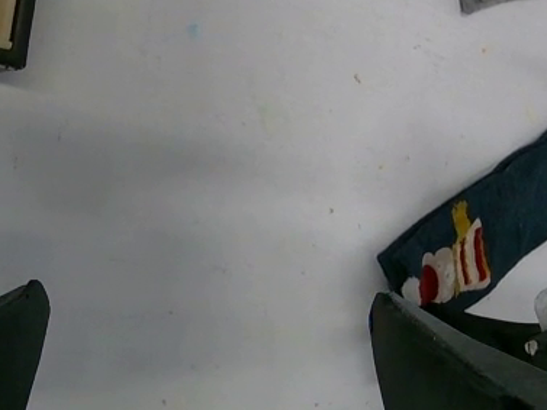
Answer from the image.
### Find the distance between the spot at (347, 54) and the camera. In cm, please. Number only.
32.0

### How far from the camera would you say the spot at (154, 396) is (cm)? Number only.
29.1

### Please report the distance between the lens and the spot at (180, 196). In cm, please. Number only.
27.9

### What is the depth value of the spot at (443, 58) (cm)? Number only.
36.2

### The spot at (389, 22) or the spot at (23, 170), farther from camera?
spot at (389, 22)

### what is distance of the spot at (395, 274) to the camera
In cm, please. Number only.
36.1

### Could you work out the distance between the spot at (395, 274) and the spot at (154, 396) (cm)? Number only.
16.6

